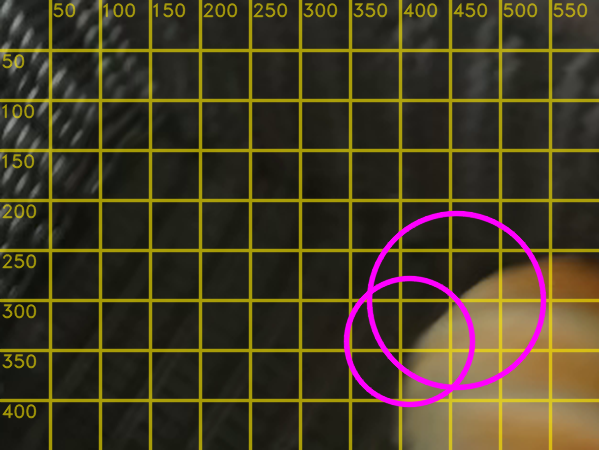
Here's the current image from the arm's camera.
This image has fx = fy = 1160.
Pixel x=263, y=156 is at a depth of 37.1 centimetres.
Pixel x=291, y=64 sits 32.5 centimetres from the camera.
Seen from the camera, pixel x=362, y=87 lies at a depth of 31.3 centimetres.
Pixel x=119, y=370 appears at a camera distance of 36.0 centimetres.
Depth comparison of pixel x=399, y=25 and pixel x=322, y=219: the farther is pixel x=322, y=219.
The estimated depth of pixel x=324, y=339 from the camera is 34.0 centimetres.
